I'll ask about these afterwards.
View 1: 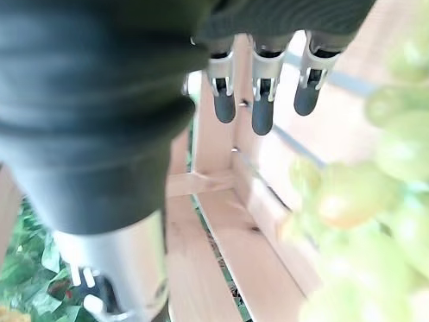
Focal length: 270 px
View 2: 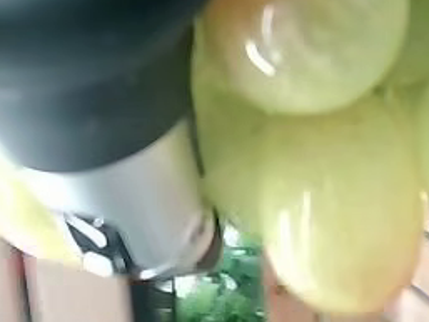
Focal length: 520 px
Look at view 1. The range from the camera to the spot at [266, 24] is 76 mm.
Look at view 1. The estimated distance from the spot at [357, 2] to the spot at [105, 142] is 71 mm.
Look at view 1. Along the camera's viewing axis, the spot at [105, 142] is 52 mm out.
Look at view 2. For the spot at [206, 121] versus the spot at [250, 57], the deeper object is the spot at [206, 121].
